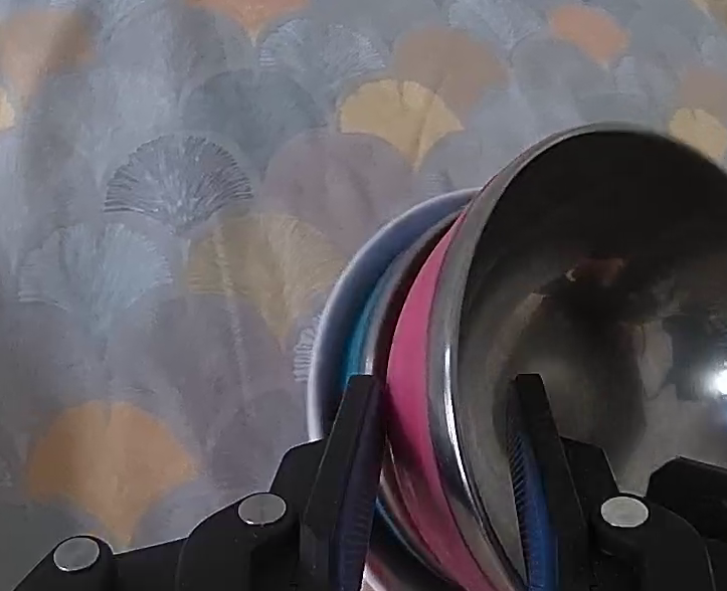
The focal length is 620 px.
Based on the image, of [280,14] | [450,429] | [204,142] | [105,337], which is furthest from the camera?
[280,14]

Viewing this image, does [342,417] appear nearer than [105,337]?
Yes

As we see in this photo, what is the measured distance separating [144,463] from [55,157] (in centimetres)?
11.7

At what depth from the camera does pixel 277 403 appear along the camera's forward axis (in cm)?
21.1

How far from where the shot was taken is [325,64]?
25.7cm

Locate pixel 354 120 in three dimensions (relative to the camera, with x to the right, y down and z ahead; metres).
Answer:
(-0.005, -0.074, 0.254)

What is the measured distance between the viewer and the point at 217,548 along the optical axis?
0.249 feet

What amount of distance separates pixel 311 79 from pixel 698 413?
0.20 m

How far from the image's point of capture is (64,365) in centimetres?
19.3

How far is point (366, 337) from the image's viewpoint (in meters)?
0.14

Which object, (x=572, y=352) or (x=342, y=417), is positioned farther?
(x=572, y=352)

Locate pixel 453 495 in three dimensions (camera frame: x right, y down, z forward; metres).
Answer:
(0.014, 0.033, 0.098)

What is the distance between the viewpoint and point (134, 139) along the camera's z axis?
222 mm

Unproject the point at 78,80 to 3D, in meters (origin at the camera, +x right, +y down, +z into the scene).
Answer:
(-0.118, -0.083, 0.222)

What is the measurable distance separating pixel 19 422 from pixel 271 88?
0.16 metres

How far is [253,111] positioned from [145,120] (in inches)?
1.76

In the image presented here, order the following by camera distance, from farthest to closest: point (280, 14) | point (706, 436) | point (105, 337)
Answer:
point (280, 14) > point (105, 337) > point (706, 436)

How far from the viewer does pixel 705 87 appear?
1.102ft

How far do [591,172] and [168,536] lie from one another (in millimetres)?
169

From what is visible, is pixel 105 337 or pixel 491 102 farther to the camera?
pixel 491 102

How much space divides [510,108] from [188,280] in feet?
0.56

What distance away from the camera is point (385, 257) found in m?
0.16

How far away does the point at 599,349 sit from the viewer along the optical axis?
0.550 feet
